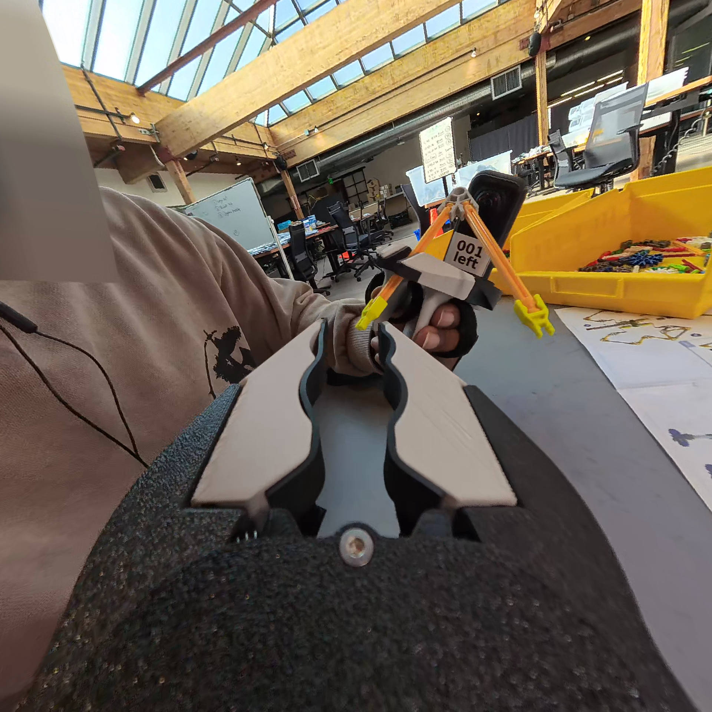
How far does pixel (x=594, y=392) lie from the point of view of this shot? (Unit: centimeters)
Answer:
26.1
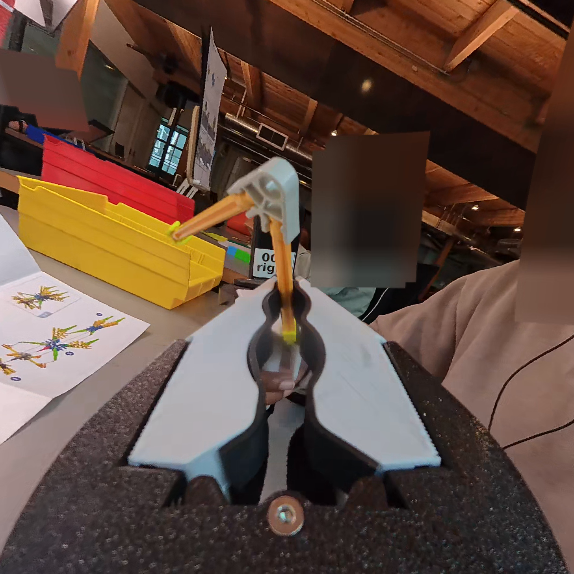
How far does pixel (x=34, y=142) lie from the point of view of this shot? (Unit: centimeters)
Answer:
271.0
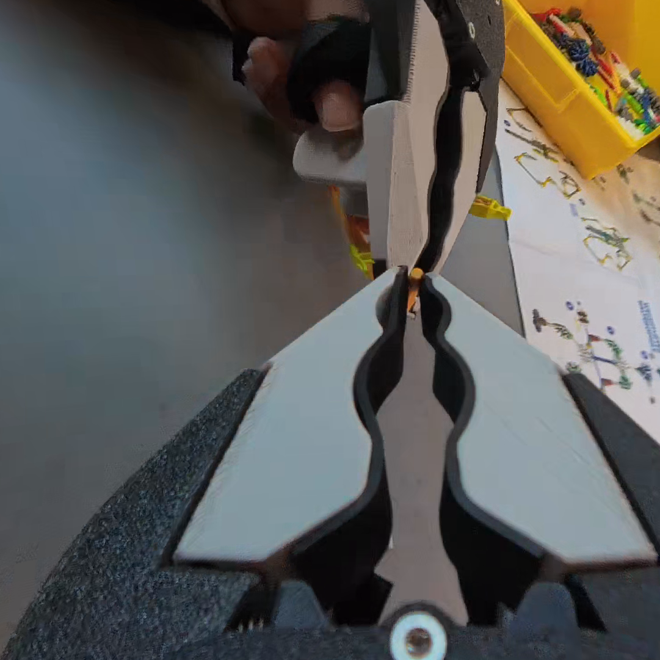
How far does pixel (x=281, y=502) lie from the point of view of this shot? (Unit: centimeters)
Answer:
7.3
